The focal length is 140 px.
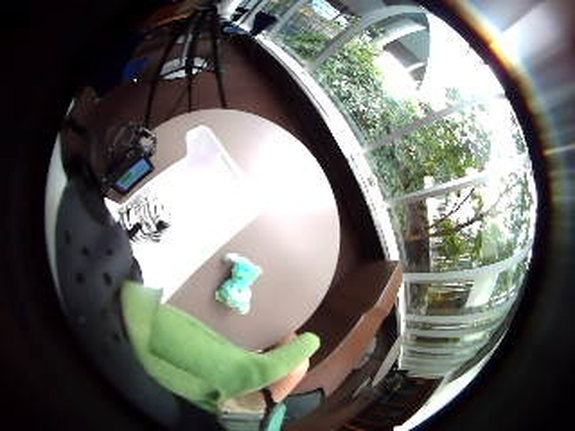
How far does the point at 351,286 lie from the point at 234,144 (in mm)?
1343

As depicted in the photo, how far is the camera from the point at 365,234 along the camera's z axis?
137.5cm

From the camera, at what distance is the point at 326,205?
59.9 cm

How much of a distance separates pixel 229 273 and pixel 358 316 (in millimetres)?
907

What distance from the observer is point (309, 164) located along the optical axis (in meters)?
0.589

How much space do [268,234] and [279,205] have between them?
10.8 centimetres

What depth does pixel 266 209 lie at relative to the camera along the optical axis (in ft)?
1.476

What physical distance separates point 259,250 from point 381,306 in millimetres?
1063

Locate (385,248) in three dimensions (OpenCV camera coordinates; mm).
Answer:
(968, 426, 1195)

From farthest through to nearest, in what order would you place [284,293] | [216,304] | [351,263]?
1. [351,263]
2. [284,293]
3. [216,304]

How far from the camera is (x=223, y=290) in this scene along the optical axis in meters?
0.301

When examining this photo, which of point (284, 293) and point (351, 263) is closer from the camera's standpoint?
point (284, 293)

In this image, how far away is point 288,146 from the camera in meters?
0.537

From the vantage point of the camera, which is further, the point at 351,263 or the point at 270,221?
the point at 351,263

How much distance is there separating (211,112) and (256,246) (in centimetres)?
50.0

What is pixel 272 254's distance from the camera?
433mm

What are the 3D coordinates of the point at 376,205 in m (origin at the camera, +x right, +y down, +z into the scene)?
(0.874, -0.022, 1.263)

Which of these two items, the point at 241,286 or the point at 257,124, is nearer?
the point at 241,286

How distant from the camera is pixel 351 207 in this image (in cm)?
140.0

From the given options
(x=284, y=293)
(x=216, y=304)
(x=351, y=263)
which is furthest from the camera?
(x=351, y=263)

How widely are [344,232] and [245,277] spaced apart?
123.6 centimetres

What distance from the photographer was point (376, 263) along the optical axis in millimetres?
1221

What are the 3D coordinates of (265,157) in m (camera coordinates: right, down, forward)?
(-0.098, -0.185, 0.472)
